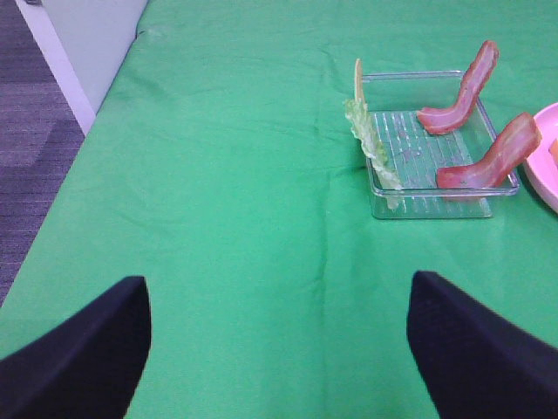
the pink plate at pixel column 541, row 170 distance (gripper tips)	17.3 inches.
